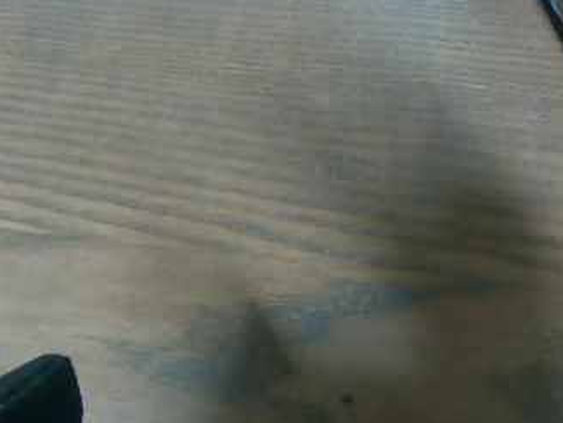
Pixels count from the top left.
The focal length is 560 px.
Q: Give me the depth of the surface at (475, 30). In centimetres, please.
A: 22.1 cm
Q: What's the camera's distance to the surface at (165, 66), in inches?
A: 9.3 in
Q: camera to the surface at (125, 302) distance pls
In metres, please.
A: 0.194 m
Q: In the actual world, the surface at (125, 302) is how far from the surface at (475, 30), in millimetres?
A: 169 mm
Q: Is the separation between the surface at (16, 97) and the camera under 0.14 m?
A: no
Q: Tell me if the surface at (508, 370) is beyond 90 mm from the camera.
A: yes
